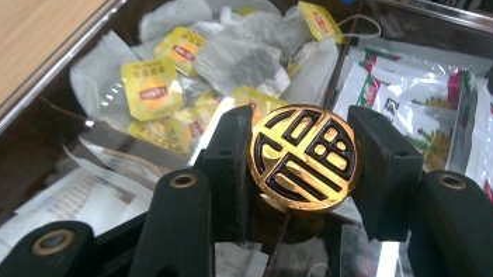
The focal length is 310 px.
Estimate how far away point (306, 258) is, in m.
0.122
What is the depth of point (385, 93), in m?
0.143
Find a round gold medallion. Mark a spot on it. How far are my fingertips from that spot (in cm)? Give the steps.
Where the fingertips would meet: pixel (297, 141), depth ≈ 11.4 cm
Round gold medallion: pixel (304, 158), depth ≈ 9.1 cm
Forward = object depth − fingertip depth = 9.1 − 11.4 = -2.3 cm
Right of the fingertips ≈ 0.0 cm
Down from the fingertips ≈ 0.4 cm
Distance = √(forward² + right² + down²) = √((-2.3)² + 0.0² + 0.4²) = 2.3 cm
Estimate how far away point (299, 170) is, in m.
0.089
